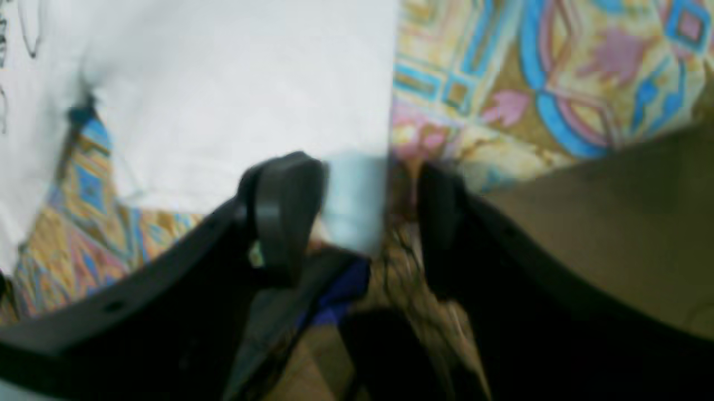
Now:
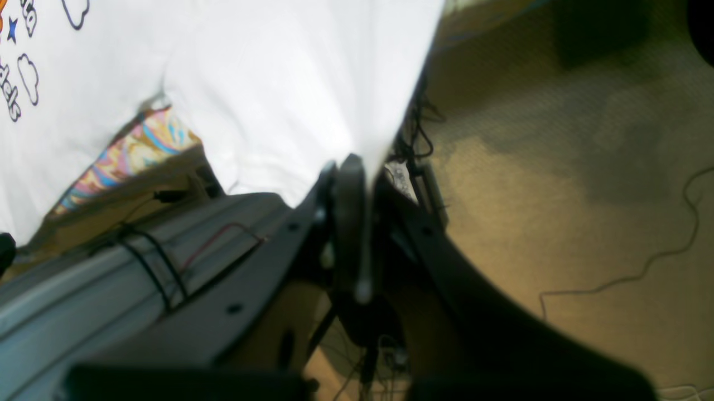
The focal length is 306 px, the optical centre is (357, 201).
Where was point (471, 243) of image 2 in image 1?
hidden
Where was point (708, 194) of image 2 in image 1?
out of view
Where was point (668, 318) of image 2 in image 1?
out of view
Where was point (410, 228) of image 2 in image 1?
on the gripper
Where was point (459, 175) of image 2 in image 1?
hidden
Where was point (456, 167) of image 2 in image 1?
hidden
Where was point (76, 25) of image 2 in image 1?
moved
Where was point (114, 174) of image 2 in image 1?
hidden
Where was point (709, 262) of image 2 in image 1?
out of view
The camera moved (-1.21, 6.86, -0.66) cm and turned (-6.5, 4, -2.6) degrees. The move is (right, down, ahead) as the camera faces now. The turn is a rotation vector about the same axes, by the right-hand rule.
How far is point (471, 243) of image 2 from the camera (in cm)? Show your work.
In image 1: hidden, so can't triangulate
Depth by eye ≈ 93.9 cm
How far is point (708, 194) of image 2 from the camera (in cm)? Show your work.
In image 1: out of view, so can't triangulate
Depth by eye ≈ 69.0 cm
